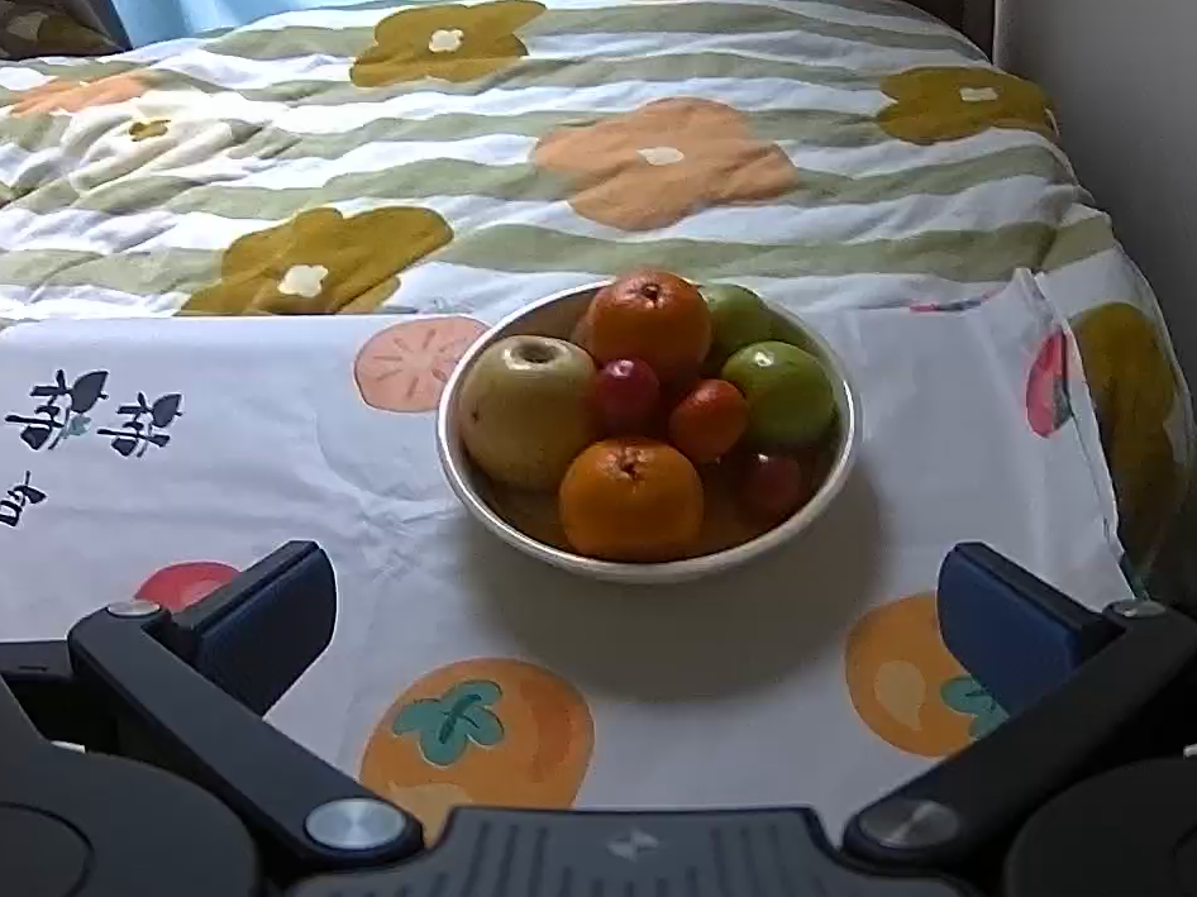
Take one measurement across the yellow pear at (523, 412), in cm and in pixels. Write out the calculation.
Actual span ≈ 7.2 cm
Endpoints: (479, 468), (576, 347)
Apparent span = √((576 - 479)² + (468 - 347)²) = 155 px
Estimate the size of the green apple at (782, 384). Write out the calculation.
Actual span ≈ 5.4 cm
Endpoints: (764, 341), (808, 448)
Apparent span = √((808 - 764)² + (448 - 341)²) = 116 px
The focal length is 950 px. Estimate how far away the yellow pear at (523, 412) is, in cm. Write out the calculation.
Depth = focal length × actual span / apparent span = 950 × 7.2 / 155 = 44.1 cm
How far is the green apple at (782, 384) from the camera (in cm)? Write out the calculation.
Depth = focal length × actual span / apparent span = 950 × 5.4 / 116 = 44.2 cm
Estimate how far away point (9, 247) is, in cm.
102.0
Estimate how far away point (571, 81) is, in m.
1.218
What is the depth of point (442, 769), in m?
0.341
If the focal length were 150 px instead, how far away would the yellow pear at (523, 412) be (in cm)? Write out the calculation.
Depth = focal length × actual span / apparent span = 150 × 7.2 / 155 = 7.0 cm
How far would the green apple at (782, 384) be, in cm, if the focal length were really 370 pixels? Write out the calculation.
Depth = focal length × actual span / apparent span = 370 × 5.4 / 116 = 17.2 cm
